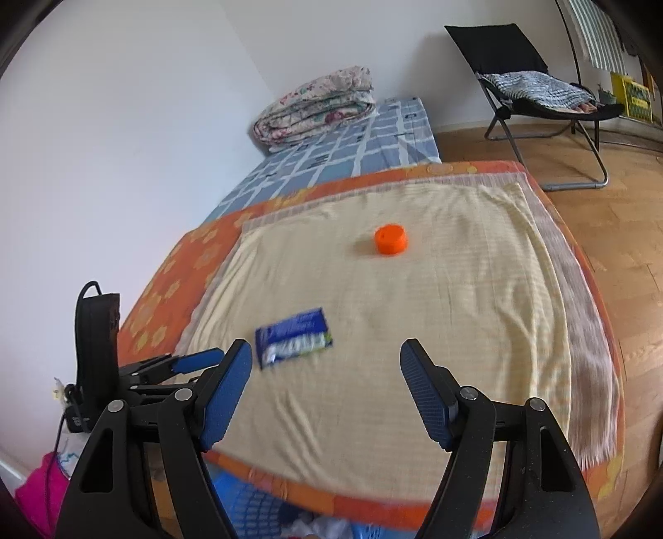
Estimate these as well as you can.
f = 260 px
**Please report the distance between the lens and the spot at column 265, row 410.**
26.5cm.

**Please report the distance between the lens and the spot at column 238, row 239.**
61.0cm.

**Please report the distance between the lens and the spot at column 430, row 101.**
131.4cm.

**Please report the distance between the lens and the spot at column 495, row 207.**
33.0cm.

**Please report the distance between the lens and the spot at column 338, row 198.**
52.3cm.

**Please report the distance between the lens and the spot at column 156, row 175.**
83.7cm.

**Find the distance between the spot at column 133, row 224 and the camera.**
75.8cm.

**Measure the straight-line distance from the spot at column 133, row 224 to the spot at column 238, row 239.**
54.8cm.

